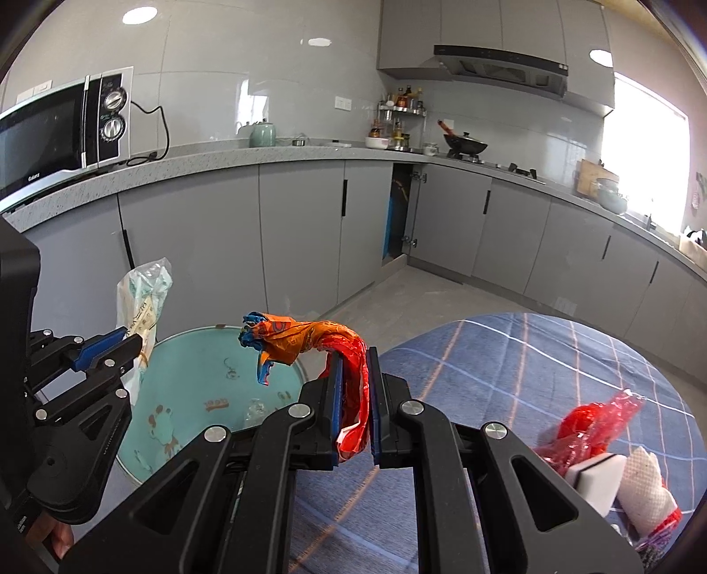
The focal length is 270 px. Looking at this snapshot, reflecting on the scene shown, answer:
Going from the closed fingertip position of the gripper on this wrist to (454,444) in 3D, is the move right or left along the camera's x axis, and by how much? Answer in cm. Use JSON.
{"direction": "right", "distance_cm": 2.6}

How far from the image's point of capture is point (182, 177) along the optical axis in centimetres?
51.6

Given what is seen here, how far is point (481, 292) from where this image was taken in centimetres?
168.8

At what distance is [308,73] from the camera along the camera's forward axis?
1245mm

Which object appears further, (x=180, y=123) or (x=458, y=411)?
(x=180, y=123)

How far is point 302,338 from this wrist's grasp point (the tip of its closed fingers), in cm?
4.3

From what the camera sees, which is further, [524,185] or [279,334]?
[524,185]

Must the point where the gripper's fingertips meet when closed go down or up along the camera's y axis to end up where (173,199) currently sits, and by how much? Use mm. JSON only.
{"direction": "up", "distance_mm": 249}

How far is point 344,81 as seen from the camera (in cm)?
149.0

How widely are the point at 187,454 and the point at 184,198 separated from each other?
26.01 inches

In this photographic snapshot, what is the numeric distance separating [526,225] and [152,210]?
1.756 meters

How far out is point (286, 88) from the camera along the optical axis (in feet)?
3.914

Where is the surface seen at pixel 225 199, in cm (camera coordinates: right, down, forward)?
(-33.1, -23.8, 64.3)

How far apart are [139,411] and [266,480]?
1.033 ft

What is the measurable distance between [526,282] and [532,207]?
0.486 meters

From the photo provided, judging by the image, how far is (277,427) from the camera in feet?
0.221

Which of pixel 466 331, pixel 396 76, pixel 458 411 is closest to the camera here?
pixel 458 411

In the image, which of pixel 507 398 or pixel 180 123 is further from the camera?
pixel 180 123

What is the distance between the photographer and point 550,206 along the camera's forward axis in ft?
3.999

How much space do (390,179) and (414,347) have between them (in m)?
1.200

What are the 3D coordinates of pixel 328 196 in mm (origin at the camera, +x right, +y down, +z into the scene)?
(-80, -352, 987)

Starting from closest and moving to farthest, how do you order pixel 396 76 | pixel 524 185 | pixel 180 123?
pixel 180 123 < pixel 524 185 < pixel 396 76

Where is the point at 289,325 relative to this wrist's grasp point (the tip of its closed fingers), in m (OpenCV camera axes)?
(-0.039, -0.014, 0.039)

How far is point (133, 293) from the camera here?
0.582 ft

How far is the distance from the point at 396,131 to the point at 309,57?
3.379 ft

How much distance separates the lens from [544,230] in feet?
4.256

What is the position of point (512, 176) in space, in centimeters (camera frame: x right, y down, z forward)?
(95.0, -66.1, 128.9)
